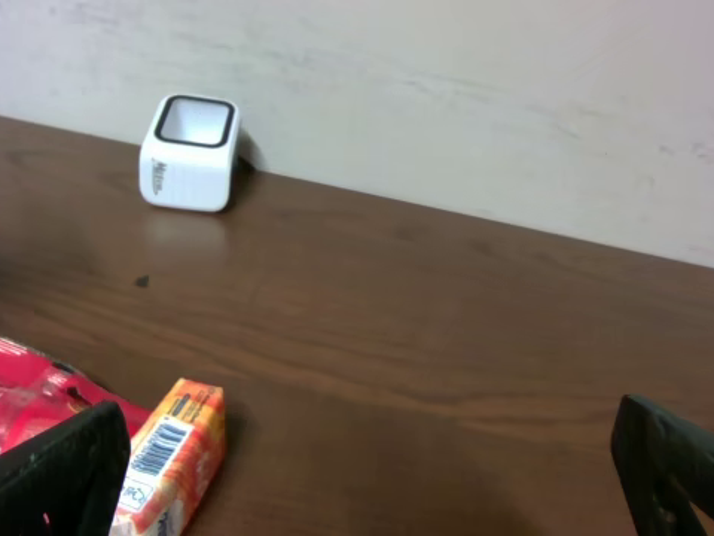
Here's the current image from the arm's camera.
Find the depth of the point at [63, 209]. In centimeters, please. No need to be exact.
Close to 46 cm.
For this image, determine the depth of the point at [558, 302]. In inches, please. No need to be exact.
Its depth is about 18 in.
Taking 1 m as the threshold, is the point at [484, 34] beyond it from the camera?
Nope.
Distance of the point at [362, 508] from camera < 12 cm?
Nope.
